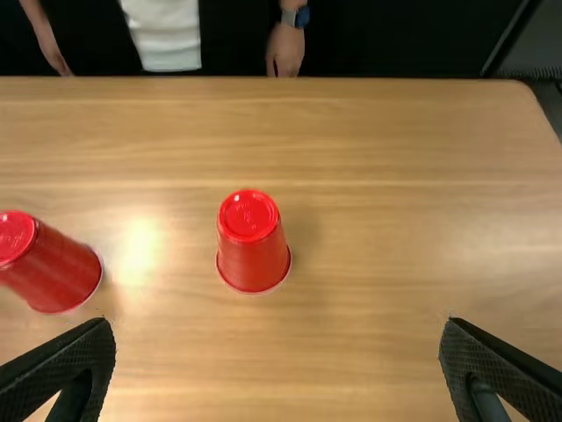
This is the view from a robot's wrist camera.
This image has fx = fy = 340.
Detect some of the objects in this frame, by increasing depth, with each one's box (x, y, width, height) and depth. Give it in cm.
red plastic cup: [216, 190, 76, 104], 35.4 cm
red plastic cup: [0, 211, 103, 103], 36.2 cm
wristwatch: [281, 5, 29, 24], 58.7 cm

